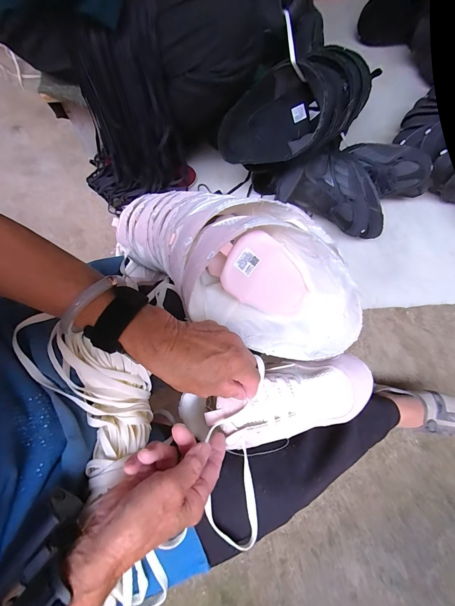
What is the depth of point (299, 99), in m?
0.50
